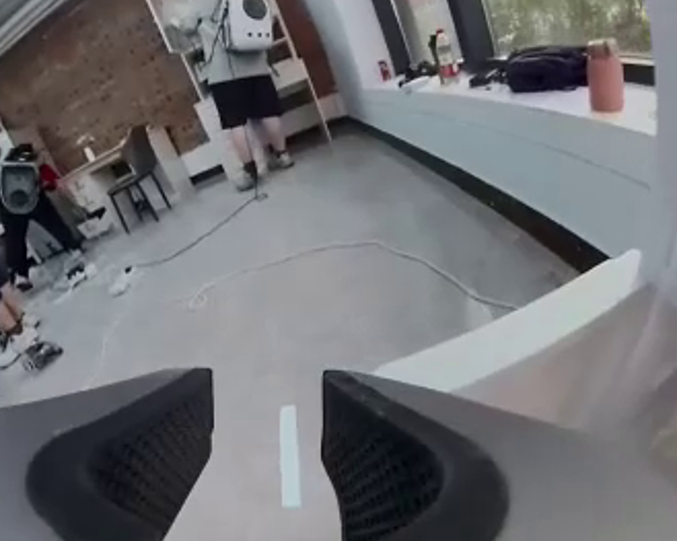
Input: closer to camera: the surface at (x=169, y=293) or the surface at (x=219, y=231)? Tell me briefly.
Output: The surface at (x=169, y=293), by the look of it.
Input: What's the camera's distance to the surface at (x=278, y=476)? Roughly is fine. Answer in a sentence.
Output: Its depth is about 0.6 meters.
Input: camera to the surface at (x=66, y=391) distance pls
Roughly is fine. Tell me briefly.
Output: About 0.9 meters.
Input: Does the camera see the surface at (x=163, y=161) from a shorter distance than the surface at (x=381, y=206)? (yes/no)
Output: No
